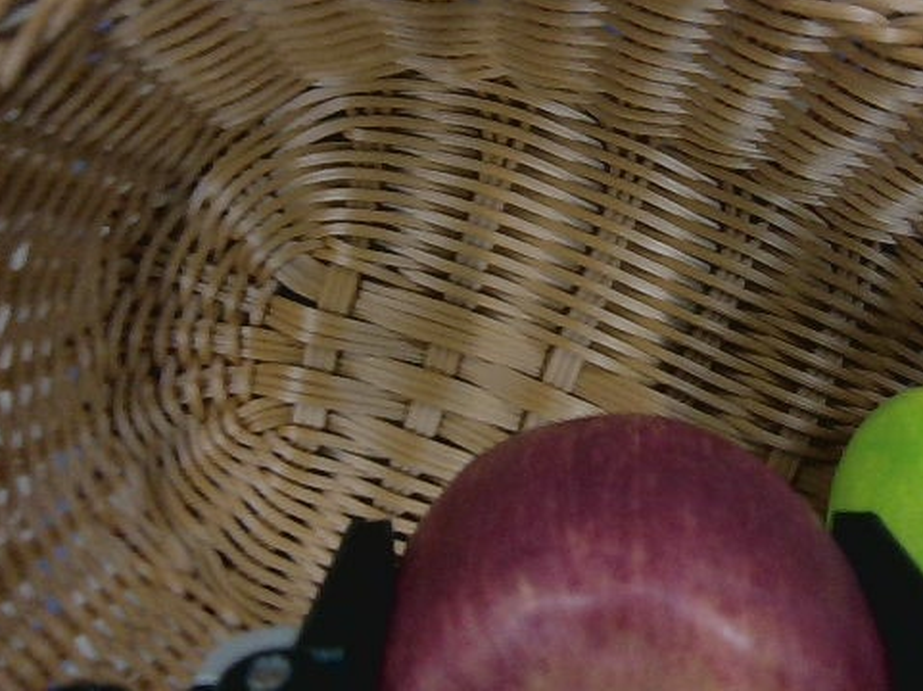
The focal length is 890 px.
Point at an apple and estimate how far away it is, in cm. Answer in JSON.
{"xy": [605, 551], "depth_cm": 12.0}
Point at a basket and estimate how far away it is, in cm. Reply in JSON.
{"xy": [367, 158], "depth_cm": 22.6}
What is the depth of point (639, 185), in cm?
23.3
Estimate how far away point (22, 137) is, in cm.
18.1
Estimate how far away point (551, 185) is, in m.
0.23
